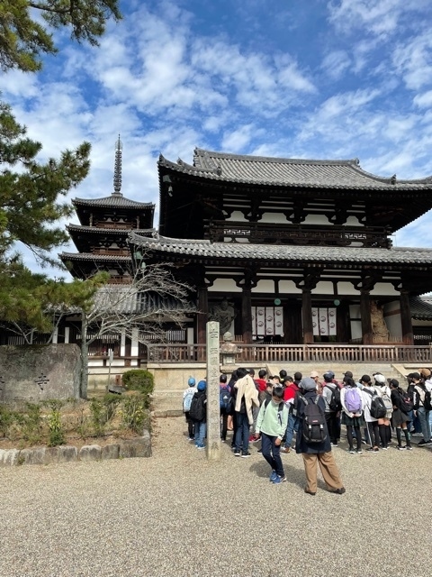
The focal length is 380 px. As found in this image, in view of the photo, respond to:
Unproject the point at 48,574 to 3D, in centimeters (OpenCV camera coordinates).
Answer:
(-147, 250, 334)

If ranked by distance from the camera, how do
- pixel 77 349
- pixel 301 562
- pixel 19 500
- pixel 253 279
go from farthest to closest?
pixel 253 279, pixel 77 349, pixel 19 500, pixel 301 562

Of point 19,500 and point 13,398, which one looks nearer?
point 19,500

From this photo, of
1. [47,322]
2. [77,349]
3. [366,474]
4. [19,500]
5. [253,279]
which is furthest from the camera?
[253,279]

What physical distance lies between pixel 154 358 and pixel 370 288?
390 inches

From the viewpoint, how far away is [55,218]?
9281mm

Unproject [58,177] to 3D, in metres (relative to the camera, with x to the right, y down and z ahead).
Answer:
(-3.86, -2.72, 9.33)

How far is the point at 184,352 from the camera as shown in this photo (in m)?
15.1

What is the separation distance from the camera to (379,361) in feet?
49.4

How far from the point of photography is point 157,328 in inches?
696

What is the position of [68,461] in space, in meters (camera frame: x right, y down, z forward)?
(-2.63, 3.08, 6.82)

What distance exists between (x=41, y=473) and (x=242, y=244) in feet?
40.4

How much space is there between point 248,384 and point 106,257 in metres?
19.7

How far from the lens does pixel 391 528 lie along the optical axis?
168 inches

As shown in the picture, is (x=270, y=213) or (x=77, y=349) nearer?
(x=77, y=349)

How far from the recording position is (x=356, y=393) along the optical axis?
7.46 m

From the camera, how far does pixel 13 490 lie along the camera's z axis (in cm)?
543

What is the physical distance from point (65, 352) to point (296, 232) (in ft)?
37.5

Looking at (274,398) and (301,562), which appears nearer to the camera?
(301,562)

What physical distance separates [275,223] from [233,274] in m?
3.38

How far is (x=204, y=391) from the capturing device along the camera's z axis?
7965 millimetres

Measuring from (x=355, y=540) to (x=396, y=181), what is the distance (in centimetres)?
1720

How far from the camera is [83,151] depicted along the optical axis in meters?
9.76
